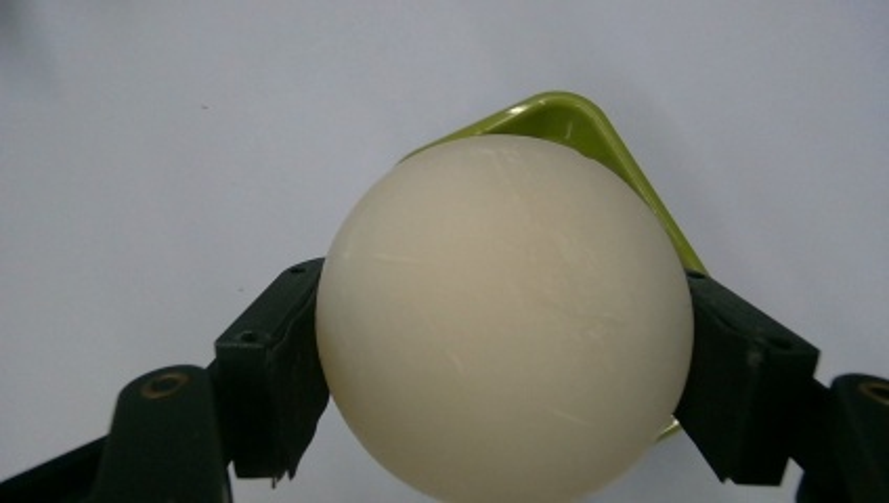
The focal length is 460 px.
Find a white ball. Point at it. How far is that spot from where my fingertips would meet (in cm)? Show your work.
Where the fingertips would meet: at (479, 277), depth: about 11.2 cm
White ball: at (504, 304), depth: about 6.7 cm
Forward = object depth - fingertip depth = 6.7 - 11.2 = -4.5 cm
Right of the fingertips: about 0.0 cm
Down from the fingertips: about 0.1 cm
Straight-line distance = sqrt(forward^2 + right^2 + down^2) = sqrt((-4.5)^2 + 0.0^2 + 0.1^2) = 4.5 cm
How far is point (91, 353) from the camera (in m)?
0.198
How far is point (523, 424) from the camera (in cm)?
6.6
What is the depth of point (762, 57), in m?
0.221
